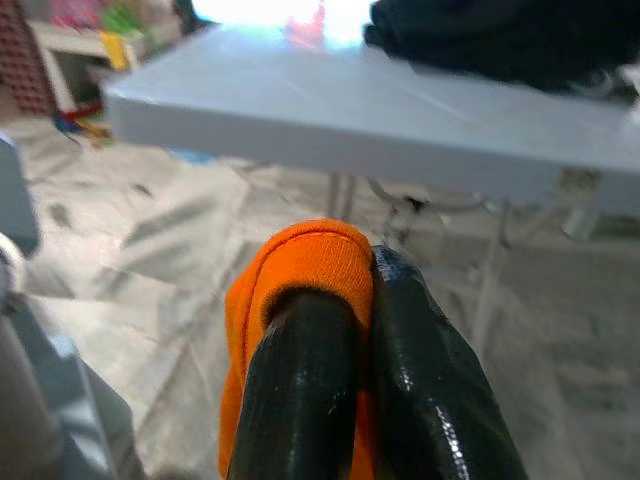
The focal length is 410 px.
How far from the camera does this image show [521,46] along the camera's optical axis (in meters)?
0.43

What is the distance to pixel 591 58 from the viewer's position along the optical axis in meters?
0.42

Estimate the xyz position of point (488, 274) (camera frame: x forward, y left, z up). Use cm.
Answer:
(86.0, -34.8, -6.7)

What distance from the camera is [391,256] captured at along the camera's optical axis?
79 mm

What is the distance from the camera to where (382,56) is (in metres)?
0.46

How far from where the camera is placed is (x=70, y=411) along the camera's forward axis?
598 mm

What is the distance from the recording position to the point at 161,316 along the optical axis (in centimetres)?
109.7

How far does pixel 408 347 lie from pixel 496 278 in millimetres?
865

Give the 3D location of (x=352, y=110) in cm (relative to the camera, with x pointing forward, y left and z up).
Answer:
(33.3, -2.3, 10.9)

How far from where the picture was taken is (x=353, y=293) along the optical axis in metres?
0.07

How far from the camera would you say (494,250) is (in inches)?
33.52

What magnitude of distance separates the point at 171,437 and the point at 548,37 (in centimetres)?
95.1

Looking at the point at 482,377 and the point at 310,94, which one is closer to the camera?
the point at 482,377

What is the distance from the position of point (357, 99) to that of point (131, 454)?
2.801ft

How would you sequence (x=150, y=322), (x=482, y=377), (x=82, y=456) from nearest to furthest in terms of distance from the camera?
(x=482, y=377) < (x=82, y=456) < (x=150, y=322)

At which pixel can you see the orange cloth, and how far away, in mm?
(299,262), 72 mm

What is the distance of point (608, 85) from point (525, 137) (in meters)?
0.19

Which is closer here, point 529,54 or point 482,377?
point 482,377
